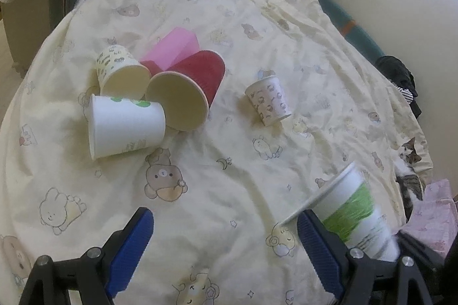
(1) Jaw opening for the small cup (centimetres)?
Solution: 5.8 centimeters
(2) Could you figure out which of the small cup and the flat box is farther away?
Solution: the small cup
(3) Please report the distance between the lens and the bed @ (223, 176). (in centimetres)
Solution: 26.8 centimeters
